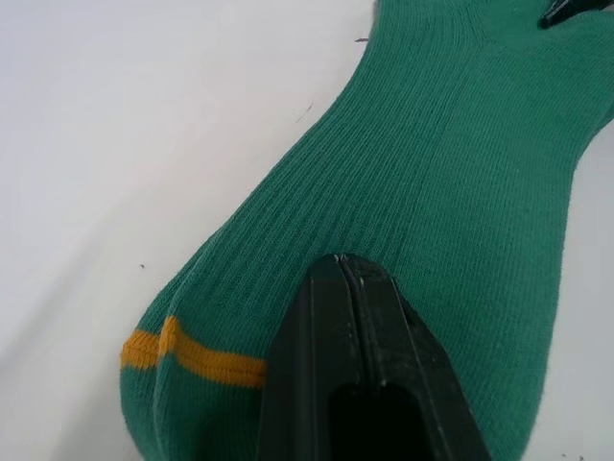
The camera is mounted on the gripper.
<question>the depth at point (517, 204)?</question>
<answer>111 mm</answer>
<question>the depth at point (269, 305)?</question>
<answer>86 mm</answer>
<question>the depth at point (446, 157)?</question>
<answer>115 mm</answer>
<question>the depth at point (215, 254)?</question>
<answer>89 mm</answer>
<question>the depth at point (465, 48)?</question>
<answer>135 mm</answer>
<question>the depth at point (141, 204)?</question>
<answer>114 mm</answer>
